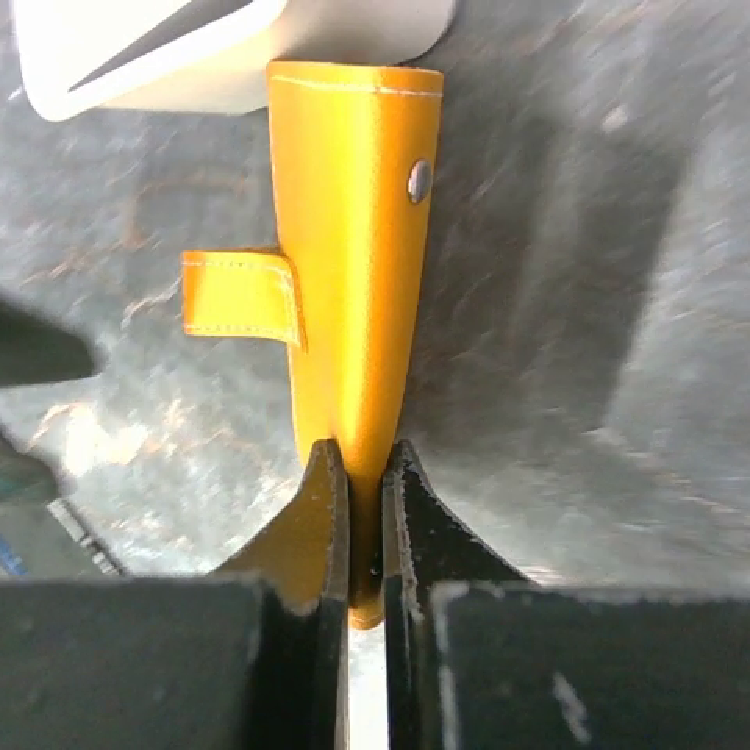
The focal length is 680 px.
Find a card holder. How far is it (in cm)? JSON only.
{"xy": [352, 235], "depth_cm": 10.5}
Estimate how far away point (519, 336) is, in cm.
15.7
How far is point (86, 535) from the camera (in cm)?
30.6
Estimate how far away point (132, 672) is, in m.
0.031
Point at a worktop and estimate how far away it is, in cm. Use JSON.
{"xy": [736, 313], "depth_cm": 12.9}
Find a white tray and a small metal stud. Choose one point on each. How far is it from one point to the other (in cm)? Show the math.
White tray: pixel (236, 53), depth ≈ 13.3 cm
Small metal stud: pixel (419, 183), depth ≈ 10.3 cm
Offset in the image plane ≈ 4.8 cm
Depth offset = 13.3 - 10.3 = 3.0 cm
Total distance = sqrt(offset in the image plane^2 + depth offset^2) = sqrt(4.8^2 + 3.0^2) = 5.7 cm
